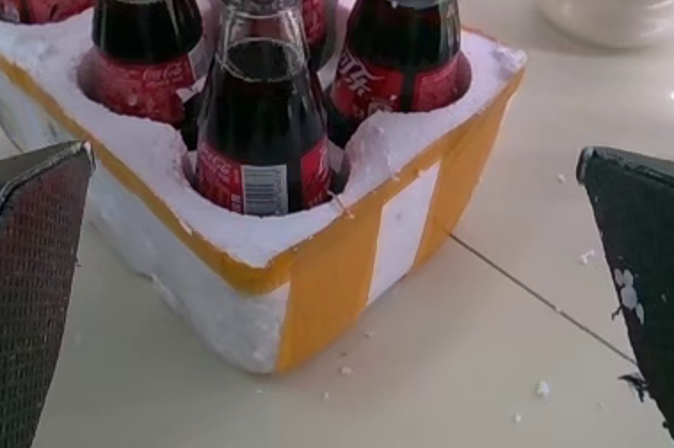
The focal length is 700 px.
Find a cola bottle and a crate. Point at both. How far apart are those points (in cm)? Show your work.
Cola bottle: at (262, 150), depth ~ 24.8 cm
Crate: at (269, 290), depth ~ 24.5 cm
Gap across the image ~ 4.9 cm
Depth gap = 24.8 - 24.5 = 0.3 cm
Total distance = sqrt(gap across the image**2 + depth gap**2) = sqrt(4.9**2 + 0.3**2) = 4.9 cm
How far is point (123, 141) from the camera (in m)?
0.29
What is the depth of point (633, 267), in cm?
8.8
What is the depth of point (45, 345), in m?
0.08
